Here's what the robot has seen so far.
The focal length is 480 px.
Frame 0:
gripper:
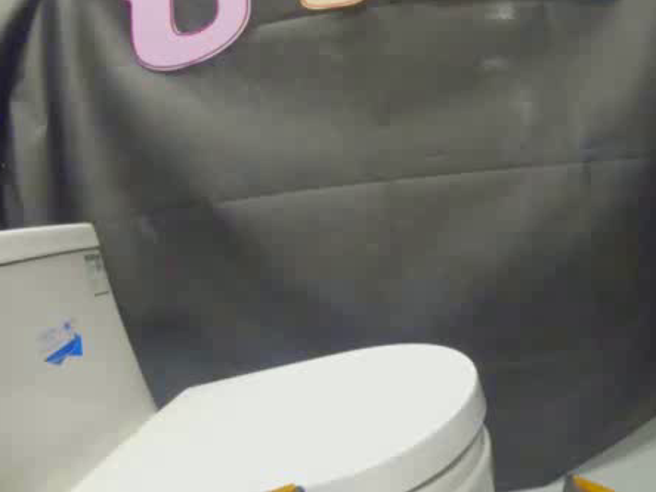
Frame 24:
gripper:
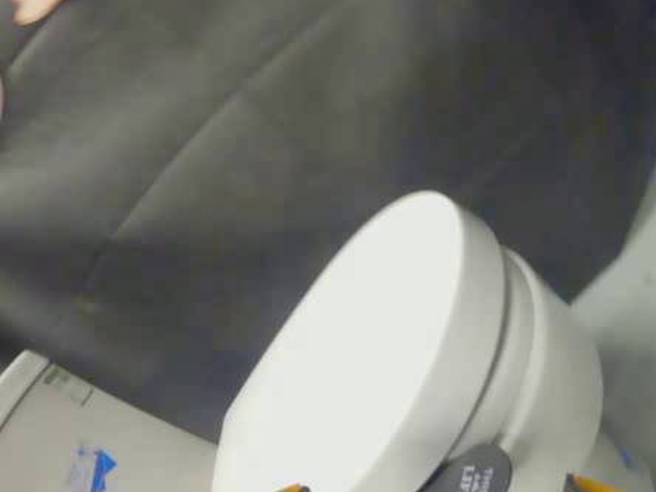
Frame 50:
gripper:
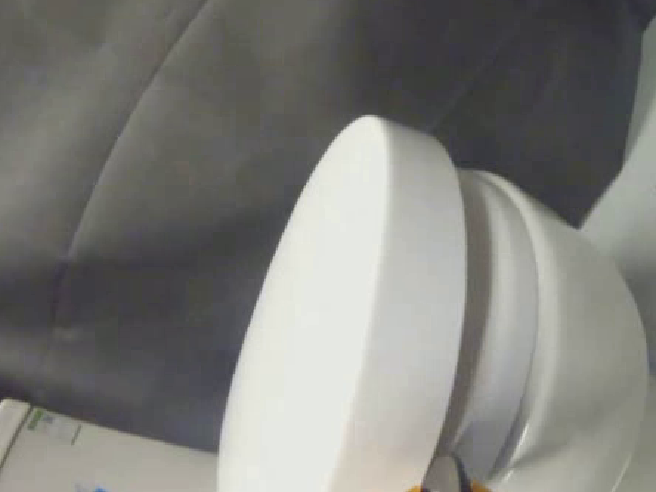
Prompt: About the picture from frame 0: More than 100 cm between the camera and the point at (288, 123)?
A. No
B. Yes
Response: A

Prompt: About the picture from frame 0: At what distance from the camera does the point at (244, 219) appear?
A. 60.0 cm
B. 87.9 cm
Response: B

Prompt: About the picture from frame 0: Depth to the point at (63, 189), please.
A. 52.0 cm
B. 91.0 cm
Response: B

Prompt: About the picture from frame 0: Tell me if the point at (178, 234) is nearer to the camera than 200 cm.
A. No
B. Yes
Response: B

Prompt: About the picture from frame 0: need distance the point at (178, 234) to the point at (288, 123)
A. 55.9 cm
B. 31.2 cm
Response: B

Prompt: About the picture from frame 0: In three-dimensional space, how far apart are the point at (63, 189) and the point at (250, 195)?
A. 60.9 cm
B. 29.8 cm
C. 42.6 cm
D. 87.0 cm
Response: C

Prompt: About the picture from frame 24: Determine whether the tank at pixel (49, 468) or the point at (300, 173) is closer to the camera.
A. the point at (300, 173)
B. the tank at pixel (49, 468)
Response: B

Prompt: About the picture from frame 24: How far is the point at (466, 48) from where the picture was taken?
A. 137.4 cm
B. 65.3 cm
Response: B

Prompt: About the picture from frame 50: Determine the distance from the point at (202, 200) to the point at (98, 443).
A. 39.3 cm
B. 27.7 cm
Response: A

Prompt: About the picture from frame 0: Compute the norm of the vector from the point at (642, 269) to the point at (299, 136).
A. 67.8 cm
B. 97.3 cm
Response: A

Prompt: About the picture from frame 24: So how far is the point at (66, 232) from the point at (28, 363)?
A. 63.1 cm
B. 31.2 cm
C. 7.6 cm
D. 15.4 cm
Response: B

